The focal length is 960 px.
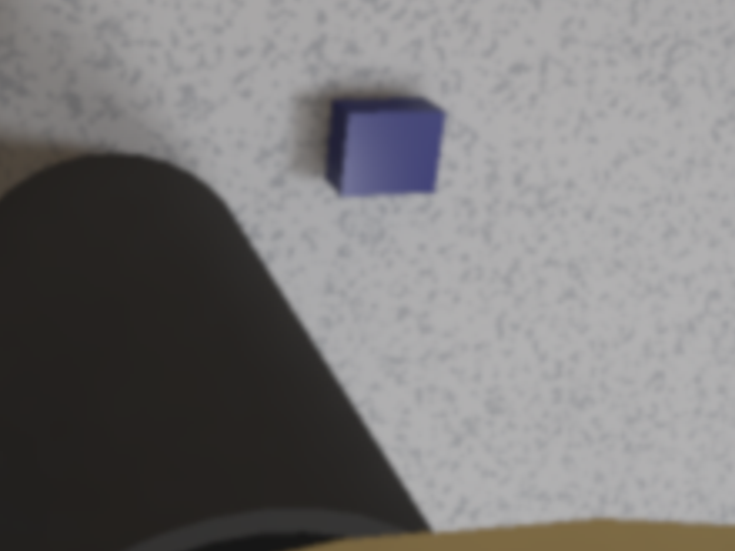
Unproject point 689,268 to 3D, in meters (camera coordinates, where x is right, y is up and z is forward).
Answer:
(0.086, 0.003, 0.270)

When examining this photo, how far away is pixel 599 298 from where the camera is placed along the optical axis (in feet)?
0.864

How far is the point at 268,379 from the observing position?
128 millimetres

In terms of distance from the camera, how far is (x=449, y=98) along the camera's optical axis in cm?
22.0

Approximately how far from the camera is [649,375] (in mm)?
283

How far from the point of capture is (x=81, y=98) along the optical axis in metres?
0.188

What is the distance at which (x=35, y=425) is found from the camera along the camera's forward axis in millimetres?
122

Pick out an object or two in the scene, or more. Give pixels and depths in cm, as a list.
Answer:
- mug (135, 402): 11.9 cm
- block (382, 145): 20.6 cm

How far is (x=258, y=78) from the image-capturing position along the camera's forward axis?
0.657 ft

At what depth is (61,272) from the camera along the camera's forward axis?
152mm
